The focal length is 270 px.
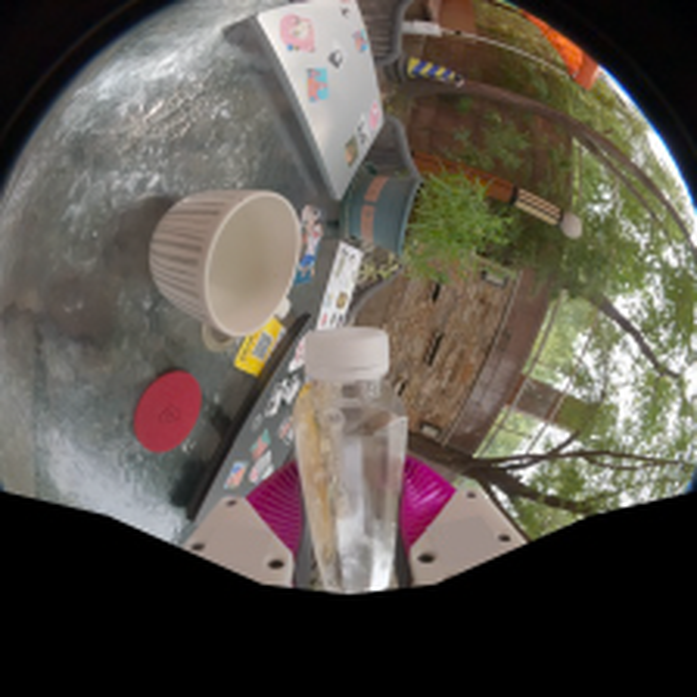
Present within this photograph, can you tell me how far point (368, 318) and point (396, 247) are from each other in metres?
3.07

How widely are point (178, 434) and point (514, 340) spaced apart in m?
3.48

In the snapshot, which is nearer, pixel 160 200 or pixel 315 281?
pixel 160 200

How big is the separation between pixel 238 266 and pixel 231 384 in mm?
172

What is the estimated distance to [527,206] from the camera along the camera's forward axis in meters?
1.68

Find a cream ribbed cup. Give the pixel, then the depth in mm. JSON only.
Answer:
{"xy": [228, 262], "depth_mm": 184}

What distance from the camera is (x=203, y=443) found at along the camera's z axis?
0.926 feet

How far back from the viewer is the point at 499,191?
1.74 m

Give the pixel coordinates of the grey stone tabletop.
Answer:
(110, 219)

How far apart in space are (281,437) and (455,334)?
3046 millimetres

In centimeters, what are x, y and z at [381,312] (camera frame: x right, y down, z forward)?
(38.8, -43.1, 338.7)

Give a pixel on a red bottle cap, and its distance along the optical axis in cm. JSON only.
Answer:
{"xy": [166, 406], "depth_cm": 20.8}

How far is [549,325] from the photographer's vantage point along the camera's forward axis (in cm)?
267.5

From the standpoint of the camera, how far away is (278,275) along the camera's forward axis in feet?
0.61

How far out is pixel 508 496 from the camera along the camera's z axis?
2.95m

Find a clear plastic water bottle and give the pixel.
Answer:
[346, 452]

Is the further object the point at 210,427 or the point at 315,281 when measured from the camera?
the point at 315,281

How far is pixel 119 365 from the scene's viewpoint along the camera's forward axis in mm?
148

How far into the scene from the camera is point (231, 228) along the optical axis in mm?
172

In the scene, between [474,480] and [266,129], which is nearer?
[266,129]

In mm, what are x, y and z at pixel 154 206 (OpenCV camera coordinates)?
(-136, -97, 131)
